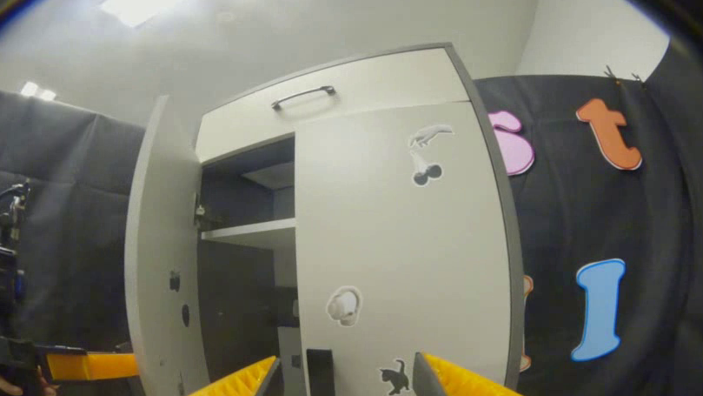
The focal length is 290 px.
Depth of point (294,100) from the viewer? 18.4 inches
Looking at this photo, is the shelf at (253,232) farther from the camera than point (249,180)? nope
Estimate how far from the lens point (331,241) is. 14.0 inches
